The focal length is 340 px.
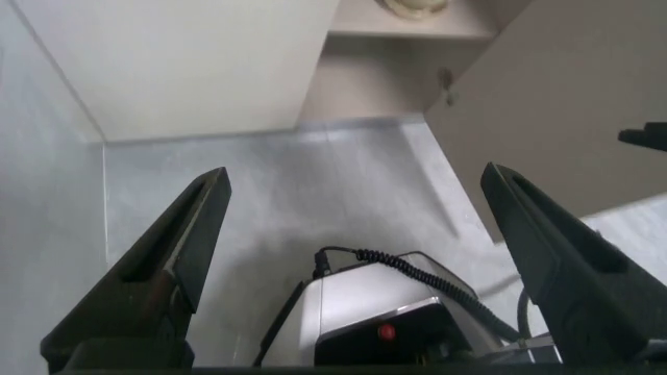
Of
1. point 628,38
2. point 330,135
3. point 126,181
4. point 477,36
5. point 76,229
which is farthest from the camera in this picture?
point 330,135

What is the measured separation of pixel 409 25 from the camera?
0.612 meters

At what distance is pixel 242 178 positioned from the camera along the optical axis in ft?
2.799

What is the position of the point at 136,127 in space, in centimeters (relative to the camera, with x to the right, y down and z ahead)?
(-38.2, -13.1, 65.8)

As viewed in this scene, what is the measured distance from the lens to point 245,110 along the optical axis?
706mm

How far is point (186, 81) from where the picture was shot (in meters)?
0.582

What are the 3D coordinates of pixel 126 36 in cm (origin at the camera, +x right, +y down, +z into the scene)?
(-28.8, -22.1, 47.0)

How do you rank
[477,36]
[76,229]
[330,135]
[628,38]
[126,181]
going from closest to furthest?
[628,38]
[76,229]
[477,36]
[126,181]
[330,135]

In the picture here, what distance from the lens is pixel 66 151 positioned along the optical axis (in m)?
0.554

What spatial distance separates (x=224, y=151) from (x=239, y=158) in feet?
0.132

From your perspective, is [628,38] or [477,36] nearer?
[628,38]

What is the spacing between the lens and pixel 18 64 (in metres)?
0.433

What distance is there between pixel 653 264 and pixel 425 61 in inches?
42.18

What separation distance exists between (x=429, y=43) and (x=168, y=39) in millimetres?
635

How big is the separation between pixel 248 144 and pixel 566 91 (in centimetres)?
70.2

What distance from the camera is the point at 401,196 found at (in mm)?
963

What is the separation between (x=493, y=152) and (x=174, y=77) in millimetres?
673

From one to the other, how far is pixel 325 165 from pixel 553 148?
0.529 m

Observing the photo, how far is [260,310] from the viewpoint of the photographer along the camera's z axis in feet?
2.491

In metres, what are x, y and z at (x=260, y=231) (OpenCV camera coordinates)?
(-0.173, 0.090, 0.820)

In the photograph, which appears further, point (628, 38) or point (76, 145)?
point (76, 145)

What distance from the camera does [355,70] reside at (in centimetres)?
91.3

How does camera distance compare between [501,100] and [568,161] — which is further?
[501,100]
